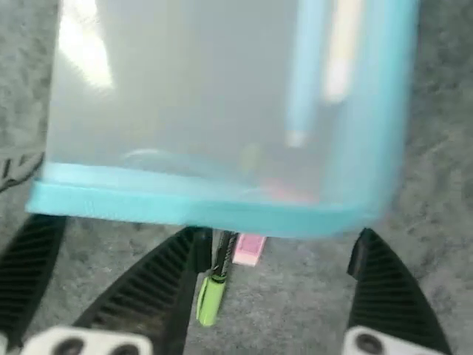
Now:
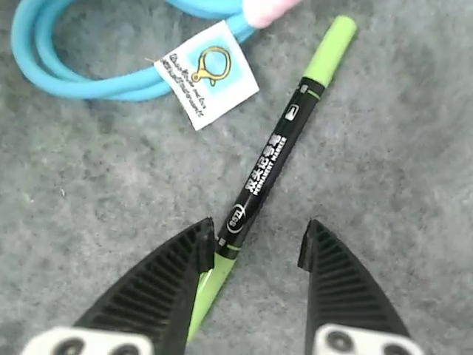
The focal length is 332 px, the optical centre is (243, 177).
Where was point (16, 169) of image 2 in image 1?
[97, 256]
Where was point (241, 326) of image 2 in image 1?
[242, 312]
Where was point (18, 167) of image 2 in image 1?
[98, 255]
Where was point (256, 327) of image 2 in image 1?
[251, 311]
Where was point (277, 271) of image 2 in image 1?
[256, 281]
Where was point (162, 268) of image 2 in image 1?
on the gripper
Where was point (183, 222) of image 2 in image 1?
hidden
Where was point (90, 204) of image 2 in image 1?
hidden
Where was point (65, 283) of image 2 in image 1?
hidden
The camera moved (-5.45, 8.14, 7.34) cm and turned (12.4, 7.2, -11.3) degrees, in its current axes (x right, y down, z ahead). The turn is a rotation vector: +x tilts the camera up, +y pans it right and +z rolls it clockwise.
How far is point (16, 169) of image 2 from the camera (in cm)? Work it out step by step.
Match in image 1: (97, 256)
Lens distortion: small
Corrected for the turn = (97, 256) rotated by (-12.4, -7.2, 11.3) degrees = (8, 306)
Disparity in y = 306 - 169 = 137 px
Pixels from centre = 306 - 177 = 129 px
Depth = (focal length * move down - pixels from centre * move ahead) / disparity = (332 * 8.14 - 129 * 7.34) / 137 = (2702.48 - 946.86) / 137 = 1755.62 / 137 = 12.8 cm
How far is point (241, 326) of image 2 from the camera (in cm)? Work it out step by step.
Match in image 1: (242, 312)
Lens distortion: small
Corrected for the turn = (242, 312) rotated by (-12.4, -7.2, 11.3) degrees = (159, 400)
Disparity in x = 159 - 241 = -82 px
Pixels from centre = 159 - 243 = -84 px
Depth = (focal length * move right - pixels from centre * move ahead) / disparity = (332 * (-5.45) - (-84) * 7.34) / (-82) = (-1809.4 - (-616.56)) / (-82) = -1192.84 / (-82) = 14.5 cm
